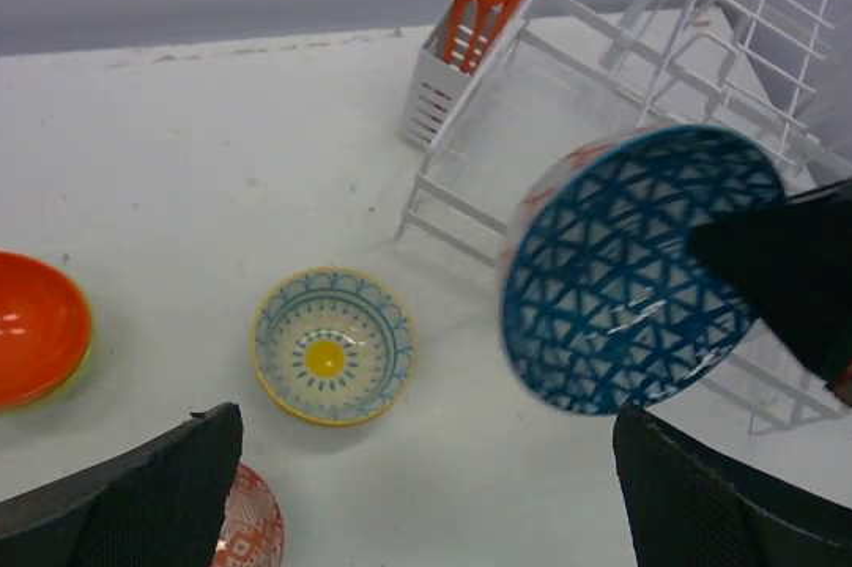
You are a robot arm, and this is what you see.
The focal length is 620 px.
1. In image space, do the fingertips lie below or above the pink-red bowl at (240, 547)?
The fingertips appear above the pink-red bowl at (240, 547) in the picture.
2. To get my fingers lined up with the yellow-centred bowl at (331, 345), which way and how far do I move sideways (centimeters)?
About 8.9 cm left.
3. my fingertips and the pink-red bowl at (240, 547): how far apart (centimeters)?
34.9 cm.
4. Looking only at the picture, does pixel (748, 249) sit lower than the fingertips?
No.
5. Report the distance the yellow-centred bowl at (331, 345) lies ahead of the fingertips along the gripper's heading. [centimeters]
The yellow-centred bowl at (331, 345) is 25.1 cm ahead.
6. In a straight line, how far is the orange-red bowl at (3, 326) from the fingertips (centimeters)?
That's about 41.7 cm.
